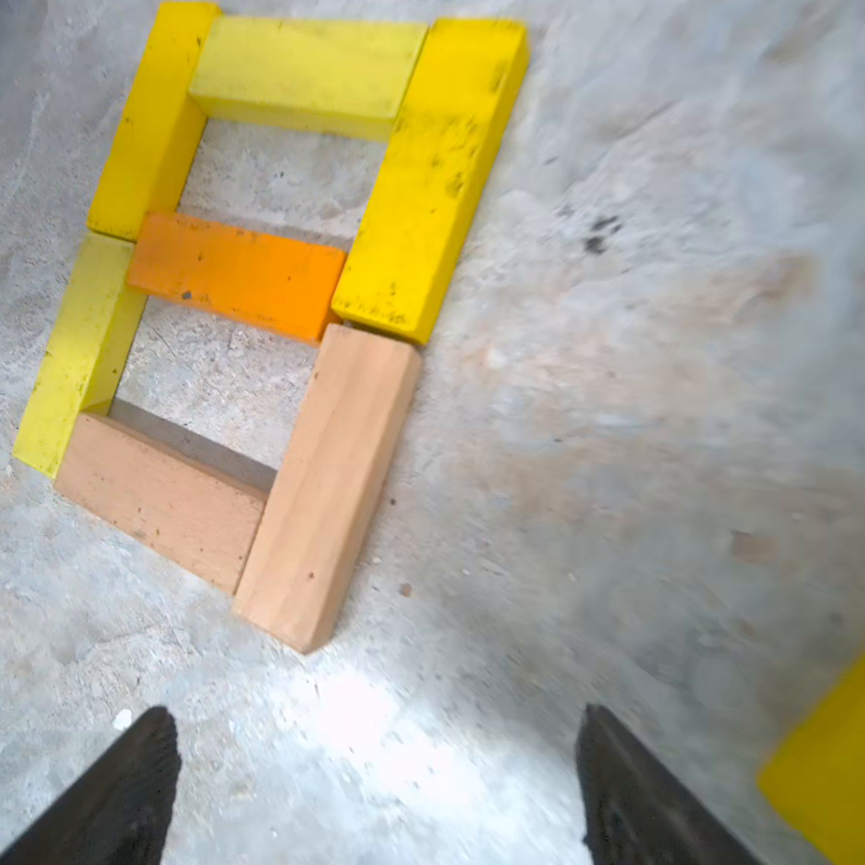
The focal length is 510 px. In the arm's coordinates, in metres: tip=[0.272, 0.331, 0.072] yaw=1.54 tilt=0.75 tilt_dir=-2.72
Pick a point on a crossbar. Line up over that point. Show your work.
Crossbar: pixel (237, 283)
Spot straight below the gripper: (446, 663)
Gap right in the picture ~ -0.066 m
Gap up in the picture ~ 0.114 m
Picture right, in the arm's axes = (cos(yaw), sin(yaw)) = (cos(1.54), sin(1.54)) = (0.031, 1.000)
Picture up, in the arm's axes = (-sin(yaw), cos(yaw)) = (-1.000, 0.031)
Move = gap right * picture right + gap up * picture up = -0.066 * (0.031, 1.000) + 0.114 * (-1.000, 0.031) = (-0.116, -0.062) m
Goal = tip + move = (0.272, 0.331) + (-0.116, -0.062) = (0.156, 0.269) m
Distance to move = sqrt((-0.116)**2 + (-0.062)**2) = 0.132 m
Lined up already (within 0.02 m)? 0.132 >= 0.02, so no
